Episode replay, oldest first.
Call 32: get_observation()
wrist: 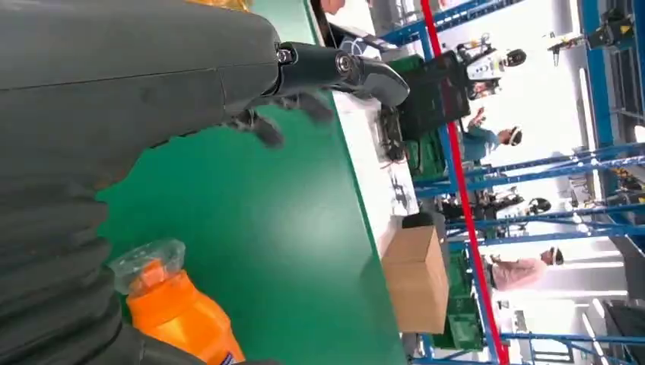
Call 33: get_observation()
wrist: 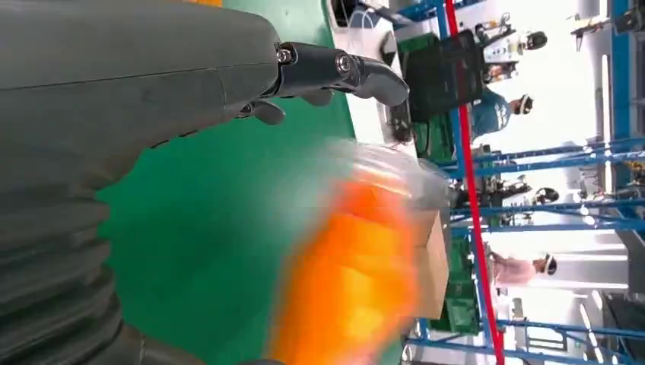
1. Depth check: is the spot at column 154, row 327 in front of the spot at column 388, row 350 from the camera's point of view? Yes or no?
yes
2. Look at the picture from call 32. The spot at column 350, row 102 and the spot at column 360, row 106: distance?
about 7.5 cm
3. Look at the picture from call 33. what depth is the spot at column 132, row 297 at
about 25.3 cm
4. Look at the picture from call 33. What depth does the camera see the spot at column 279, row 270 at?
about 42.6 cm
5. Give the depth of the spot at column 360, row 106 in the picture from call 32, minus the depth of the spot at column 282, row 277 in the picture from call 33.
43.9 cm
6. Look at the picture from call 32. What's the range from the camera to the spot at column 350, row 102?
about 80.2 cm
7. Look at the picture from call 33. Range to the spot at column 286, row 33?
about 51.0 cm
